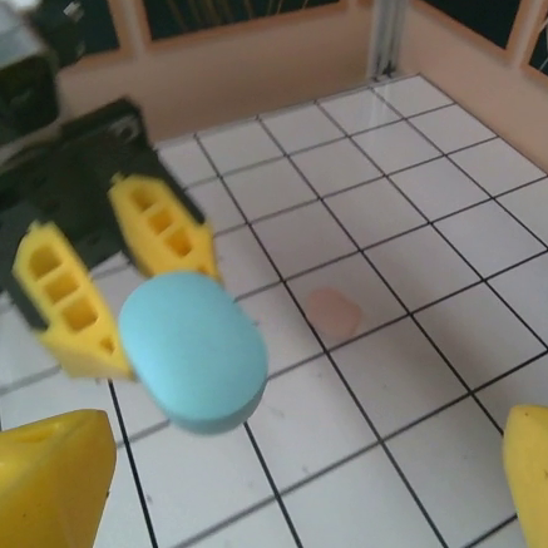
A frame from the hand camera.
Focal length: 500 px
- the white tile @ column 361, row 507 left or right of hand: Right
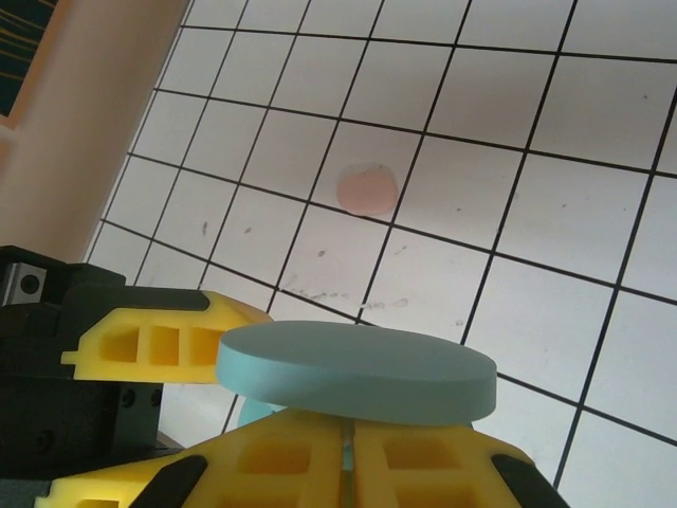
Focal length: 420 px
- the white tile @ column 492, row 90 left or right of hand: Right
